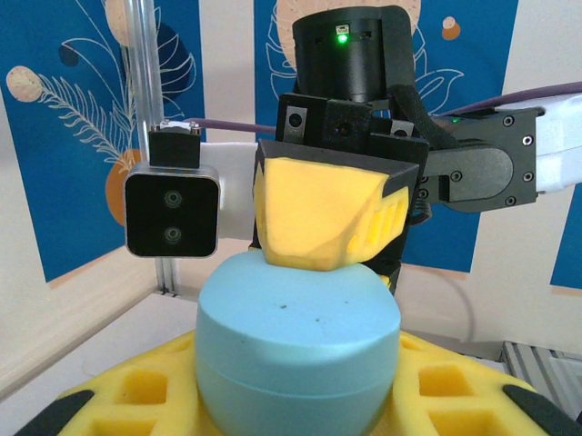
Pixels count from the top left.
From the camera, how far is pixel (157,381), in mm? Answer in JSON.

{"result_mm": 69}

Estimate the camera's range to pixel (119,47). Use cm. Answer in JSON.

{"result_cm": 67}

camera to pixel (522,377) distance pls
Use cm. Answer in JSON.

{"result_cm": 56}

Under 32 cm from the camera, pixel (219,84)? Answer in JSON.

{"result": false}

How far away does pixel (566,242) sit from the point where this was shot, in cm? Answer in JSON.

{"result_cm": 57}

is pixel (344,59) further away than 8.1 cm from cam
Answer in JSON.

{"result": true}

